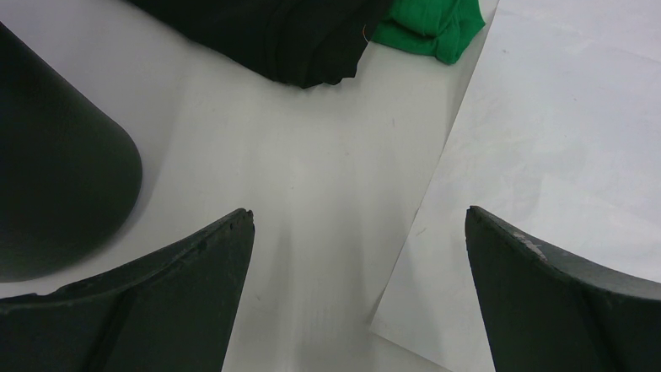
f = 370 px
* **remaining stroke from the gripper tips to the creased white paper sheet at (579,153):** 7.1 centimetres.
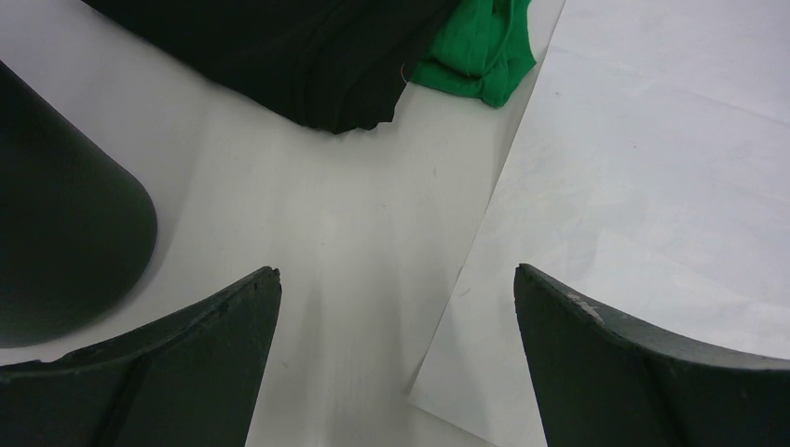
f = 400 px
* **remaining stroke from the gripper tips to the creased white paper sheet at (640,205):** 7.1 centimetres.
